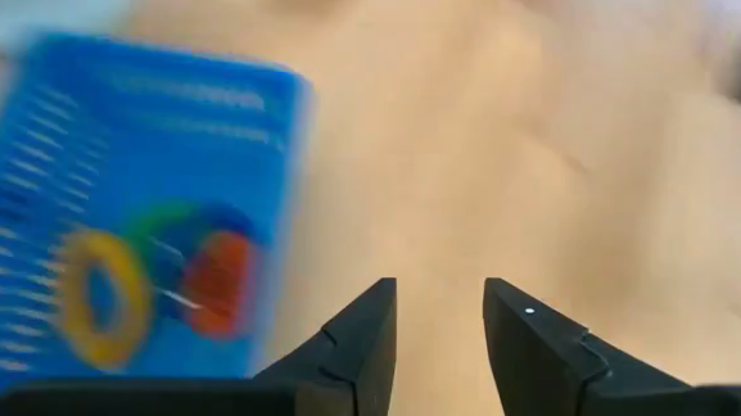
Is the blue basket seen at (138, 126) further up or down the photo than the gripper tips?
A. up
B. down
A. up
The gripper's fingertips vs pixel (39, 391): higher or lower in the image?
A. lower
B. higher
B. higher
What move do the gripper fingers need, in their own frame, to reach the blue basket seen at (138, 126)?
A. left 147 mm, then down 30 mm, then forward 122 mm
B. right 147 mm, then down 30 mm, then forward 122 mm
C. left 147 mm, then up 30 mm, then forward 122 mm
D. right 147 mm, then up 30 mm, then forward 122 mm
C. left 147 mm, then up 30 mm, then forward 122 mm
